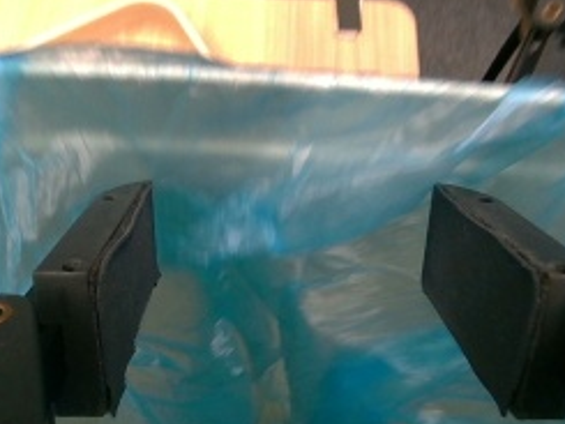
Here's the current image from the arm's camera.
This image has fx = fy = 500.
Measure the surface at x=245, y=51 to the surface at x=91, y=224, straight line.
(a) 15.0 inches
(b) 26.6 inches

(a)

what is distance between the surface at x=201, y=21 and the surface at x=5, y=24
(a) 3.8 inches
(b) 6.9 inches

(b)

Find how much deeper the surface at x=432, y=33 is than the surface at x=245, y=51 in this image.
(a) 5.6 inches
(b) 17.3 inches
(c) 30.4 inches
(d) 9.8 inches

(c)

I need to know: is the surface at x=367, y=24 over 10 inches from the camera?
(a) No
(b) Yes

(b)

I want to know how far the surface at x=201, y=21 is from the camera.
(a) 17.4 inches
(b) 11.2 inches

(a)

